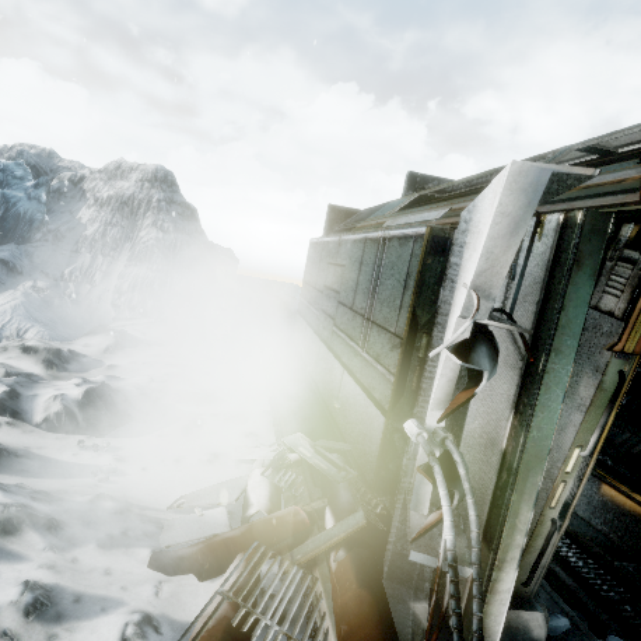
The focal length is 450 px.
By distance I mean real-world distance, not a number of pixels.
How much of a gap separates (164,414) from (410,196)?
5.43 m

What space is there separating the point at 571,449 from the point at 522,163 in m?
1.65

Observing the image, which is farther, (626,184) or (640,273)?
(626,184)

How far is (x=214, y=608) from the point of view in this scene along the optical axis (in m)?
2.66

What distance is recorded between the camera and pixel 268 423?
21.1 ft

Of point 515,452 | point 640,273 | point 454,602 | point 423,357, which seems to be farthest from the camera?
point 423,357

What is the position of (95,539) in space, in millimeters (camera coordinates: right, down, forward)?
(-1687, 1643, 3228)

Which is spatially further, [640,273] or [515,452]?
[515,452]

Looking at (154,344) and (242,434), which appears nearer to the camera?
(242,434)

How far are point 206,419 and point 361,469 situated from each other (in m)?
2.51

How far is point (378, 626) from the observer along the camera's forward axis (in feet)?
8.66

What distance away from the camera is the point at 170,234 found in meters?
14.2

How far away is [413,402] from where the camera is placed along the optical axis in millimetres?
4407

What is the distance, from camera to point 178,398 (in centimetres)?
679

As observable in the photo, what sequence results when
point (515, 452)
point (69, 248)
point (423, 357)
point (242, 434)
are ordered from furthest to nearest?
point (69, 248)
point (242, 434)
point (423, 357)
point (515, 452)

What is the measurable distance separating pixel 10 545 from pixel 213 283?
11.7 meters

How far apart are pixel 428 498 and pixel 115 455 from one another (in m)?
3.72

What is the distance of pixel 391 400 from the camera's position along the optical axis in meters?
4.36

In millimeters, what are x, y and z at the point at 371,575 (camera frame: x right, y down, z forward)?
(334, 1729, 3080)

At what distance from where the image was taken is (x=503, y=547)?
268cm

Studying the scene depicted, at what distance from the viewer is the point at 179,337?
33.8 ft

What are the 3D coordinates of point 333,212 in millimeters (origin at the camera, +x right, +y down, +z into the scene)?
(290, -2653, 11037)

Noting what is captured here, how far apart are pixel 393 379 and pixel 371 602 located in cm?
196
